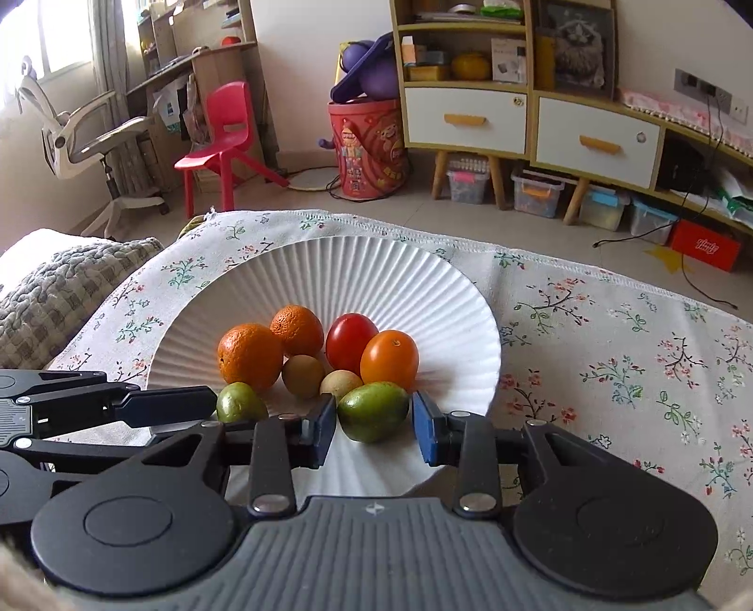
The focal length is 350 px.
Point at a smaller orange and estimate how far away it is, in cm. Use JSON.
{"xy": [296, 325], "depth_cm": 20.6}
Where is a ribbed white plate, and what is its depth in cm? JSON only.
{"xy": [404, 287], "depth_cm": 23.6}
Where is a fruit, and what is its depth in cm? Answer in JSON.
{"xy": [249, 353], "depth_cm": 18.1}
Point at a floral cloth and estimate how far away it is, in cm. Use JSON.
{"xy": [647, 372], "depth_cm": 19.2}
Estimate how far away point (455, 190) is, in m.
1.066
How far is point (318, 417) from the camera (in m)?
0.108
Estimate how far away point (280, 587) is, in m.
0.035
